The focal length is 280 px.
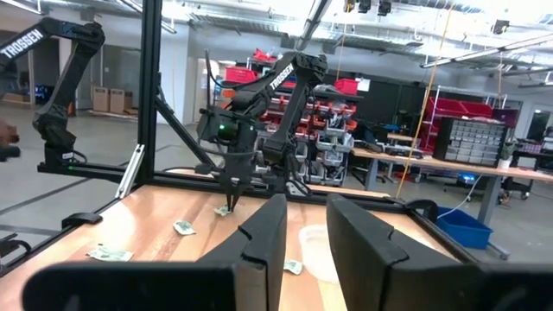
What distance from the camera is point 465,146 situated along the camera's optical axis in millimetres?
2422

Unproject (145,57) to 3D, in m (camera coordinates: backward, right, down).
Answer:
(-0.685, -0.327, -0.246)

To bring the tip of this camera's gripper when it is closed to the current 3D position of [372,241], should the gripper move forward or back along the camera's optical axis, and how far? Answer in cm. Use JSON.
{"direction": "back", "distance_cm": 4.1}

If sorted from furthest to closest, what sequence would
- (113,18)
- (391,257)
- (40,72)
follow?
(113,18) > (40,72) > (391,257)

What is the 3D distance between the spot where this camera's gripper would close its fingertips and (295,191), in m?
0.672

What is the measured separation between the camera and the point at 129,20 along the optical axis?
16.115ft

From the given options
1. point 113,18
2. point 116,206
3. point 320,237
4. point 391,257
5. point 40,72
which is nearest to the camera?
point 391,257

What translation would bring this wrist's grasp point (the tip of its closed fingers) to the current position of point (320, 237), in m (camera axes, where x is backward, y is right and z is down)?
(-0.392, 0.063, 0.124)

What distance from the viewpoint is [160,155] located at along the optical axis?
3.507 metres

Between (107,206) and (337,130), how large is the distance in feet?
6.066

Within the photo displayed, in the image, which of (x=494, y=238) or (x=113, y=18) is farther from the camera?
(x=113, y=18)

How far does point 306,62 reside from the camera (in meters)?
0.731

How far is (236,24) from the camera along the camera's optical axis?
4.942 m

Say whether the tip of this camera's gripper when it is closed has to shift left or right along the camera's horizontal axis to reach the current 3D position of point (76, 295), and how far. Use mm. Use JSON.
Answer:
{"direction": "left", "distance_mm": 37}

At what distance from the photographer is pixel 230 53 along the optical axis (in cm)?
510.4

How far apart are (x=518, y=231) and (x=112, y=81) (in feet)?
21.052

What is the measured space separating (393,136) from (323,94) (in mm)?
1076

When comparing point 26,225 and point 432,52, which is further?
point 432,52

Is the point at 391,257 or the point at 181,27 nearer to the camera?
the point at 391,257

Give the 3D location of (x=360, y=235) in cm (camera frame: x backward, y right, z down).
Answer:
(-7.2, 2.1, 2.0)

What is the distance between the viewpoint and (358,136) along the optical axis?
2.792m

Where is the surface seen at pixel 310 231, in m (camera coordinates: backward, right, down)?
(-0.489, 0.055, 0.130)

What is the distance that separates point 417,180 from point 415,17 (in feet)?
8.303

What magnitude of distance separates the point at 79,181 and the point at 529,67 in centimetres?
691.4

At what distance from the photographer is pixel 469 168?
2317 mm

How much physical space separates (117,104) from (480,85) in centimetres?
660.8

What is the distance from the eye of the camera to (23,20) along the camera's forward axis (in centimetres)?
446.5
